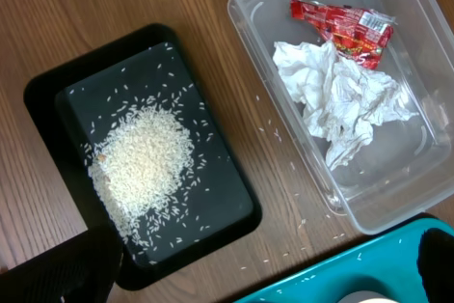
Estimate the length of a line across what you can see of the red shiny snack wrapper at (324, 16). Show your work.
Physical size ≈ 13.0 cm
Edge pixels: (291, 1), (385, 45)
Apparent size = √((385 - 291)² + (45 - 1)²) = 104 px
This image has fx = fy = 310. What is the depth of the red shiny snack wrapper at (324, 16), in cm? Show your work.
Depth = focal length × physical size / apparent size = 310 × 13.0 / 104 = 38.8 cm
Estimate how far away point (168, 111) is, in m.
0.398
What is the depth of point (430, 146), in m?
0.429
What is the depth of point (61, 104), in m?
0.388
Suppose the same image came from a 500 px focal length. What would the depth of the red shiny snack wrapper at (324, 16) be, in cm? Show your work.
Depth = focal length × physical size / apparent size = 500 × 13.0 / 104 = 62.5 cm
